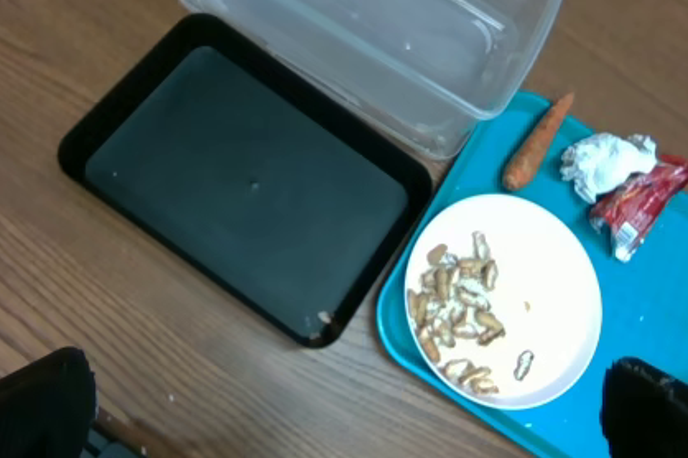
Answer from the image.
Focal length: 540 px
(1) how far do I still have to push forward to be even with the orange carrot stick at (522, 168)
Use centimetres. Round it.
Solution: 39cm
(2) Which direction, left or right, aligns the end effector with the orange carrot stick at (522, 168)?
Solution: right
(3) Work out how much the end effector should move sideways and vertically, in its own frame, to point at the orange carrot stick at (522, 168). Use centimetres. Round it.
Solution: right by 16cm, down by 13cm
